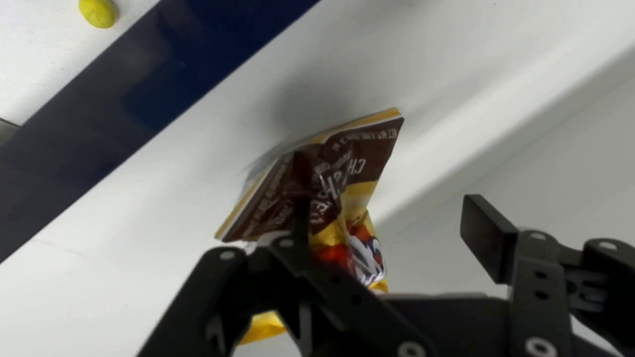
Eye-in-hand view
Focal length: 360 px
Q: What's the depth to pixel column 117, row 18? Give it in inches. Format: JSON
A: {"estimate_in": 28.2}
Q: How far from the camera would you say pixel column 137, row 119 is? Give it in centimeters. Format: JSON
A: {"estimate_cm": 15.6}
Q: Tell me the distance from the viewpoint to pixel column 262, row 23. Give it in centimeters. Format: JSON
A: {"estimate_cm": 14.1}
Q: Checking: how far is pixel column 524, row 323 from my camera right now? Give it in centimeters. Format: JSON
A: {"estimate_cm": 7.5}
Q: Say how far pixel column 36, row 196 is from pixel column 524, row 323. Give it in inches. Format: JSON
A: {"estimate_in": 7.8}
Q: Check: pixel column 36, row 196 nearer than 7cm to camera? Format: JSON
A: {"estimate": false}
